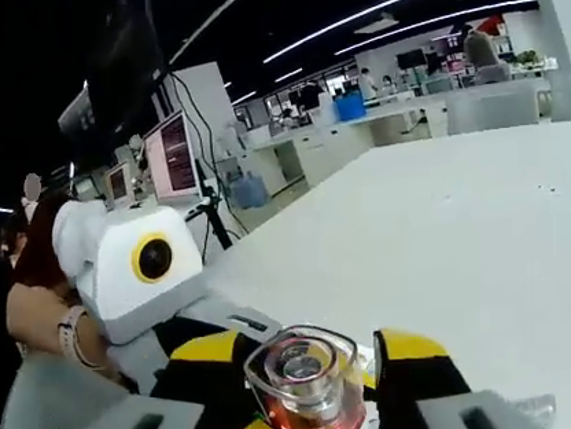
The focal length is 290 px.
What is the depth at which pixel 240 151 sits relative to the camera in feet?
12.919

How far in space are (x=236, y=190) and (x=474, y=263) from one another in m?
3.708

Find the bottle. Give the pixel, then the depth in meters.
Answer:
[302, 393], 0.085 meters

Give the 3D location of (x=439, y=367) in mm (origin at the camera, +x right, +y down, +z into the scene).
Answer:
(47, 49, 72)

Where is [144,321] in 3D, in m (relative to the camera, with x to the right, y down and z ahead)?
(-0.079, 0.059, 0.140)

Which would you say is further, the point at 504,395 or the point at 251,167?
the point at 251,167

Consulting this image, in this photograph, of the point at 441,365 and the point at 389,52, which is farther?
the point at 389,52

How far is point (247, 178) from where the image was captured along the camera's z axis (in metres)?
3.859

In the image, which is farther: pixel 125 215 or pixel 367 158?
pixel 367 158

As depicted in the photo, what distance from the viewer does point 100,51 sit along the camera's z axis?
0.632m

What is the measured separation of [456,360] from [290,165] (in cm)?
400.7

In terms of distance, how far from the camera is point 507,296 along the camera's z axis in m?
0.242

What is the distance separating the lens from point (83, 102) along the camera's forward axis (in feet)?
4.030

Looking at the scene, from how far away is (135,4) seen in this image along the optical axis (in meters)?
0.447

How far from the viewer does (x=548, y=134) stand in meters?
0.569

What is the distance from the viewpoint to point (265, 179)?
12.808 ft

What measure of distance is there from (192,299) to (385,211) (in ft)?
1.610

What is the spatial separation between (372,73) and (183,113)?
5.325 metres
